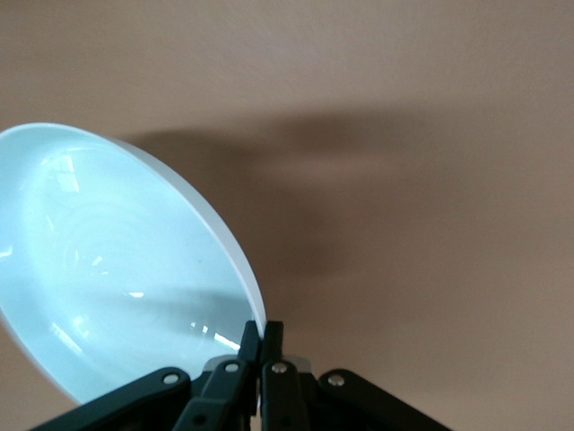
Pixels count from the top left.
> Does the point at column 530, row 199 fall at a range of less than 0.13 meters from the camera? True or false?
False.
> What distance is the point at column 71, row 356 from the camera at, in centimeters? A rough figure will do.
20 centimeters.
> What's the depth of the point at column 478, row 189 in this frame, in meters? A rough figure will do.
0.25 meters.
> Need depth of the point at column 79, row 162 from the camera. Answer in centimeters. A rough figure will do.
17 centimeters.
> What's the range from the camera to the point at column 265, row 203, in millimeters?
265 millimeters.
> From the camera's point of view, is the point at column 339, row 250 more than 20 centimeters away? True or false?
True.
